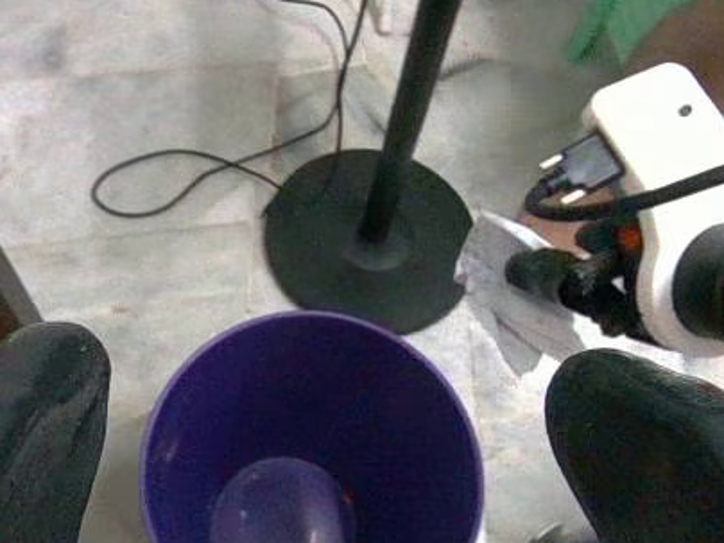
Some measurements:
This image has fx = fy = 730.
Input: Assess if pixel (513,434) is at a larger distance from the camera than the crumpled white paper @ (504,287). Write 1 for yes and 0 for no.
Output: 1
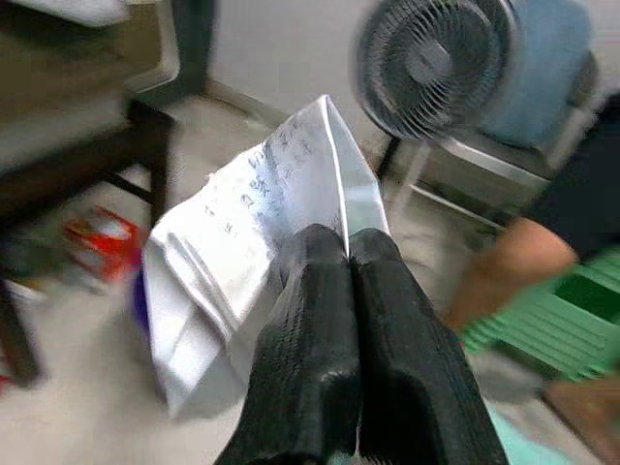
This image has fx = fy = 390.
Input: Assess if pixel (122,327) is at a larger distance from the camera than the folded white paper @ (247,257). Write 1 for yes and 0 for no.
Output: 1
